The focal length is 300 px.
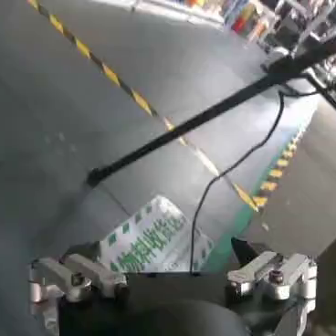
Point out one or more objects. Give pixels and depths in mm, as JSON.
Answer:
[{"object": "green-and-white floor sticker", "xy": [147, 237], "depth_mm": 697}]

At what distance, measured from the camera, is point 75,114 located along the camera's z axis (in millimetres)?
906

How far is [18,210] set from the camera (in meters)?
0.570

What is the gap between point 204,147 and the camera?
1219 millimetres

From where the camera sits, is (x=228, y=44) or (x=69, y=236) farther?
(x=228, y=44)

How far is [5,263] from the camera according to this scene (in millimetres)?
485

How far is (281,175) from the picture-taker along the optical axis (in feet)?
4.652

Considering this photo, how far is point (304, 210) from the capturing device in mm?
1262

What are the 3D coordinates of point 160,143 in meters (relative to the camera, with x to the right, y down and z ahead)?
(-0.016, -0.046, 0.587)

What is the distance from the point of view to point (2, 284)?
0.460m

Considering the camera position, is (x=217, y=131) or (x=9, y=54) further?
(x=217, y=131)

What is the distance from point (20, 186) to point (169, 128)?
0.682m

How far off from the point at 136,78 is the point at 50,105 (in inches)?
22.55

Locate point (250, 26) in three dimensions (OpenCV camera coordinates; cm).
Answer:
(115.7, -198.1, 432.7)

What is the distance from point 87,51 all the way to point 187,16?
2001mm

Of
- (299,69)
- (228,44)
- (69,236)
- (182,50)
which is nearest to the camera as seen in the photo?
(299,69)

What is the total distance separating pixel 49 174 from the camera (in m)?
0.677

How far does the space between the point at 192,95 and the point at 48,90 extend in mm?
874
